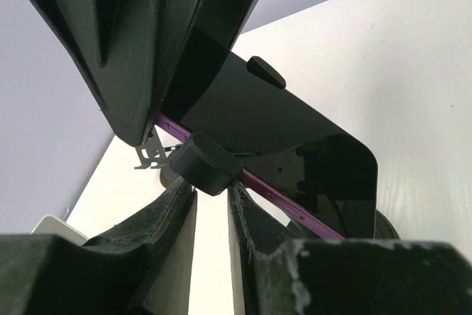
Does the purple-edged phone near column 310, row 165 lie left or right of the jaws?

right

What's the approach distance from the fingertips to the purple-edged phone near column 310, row 165?

roughly 0.006 m

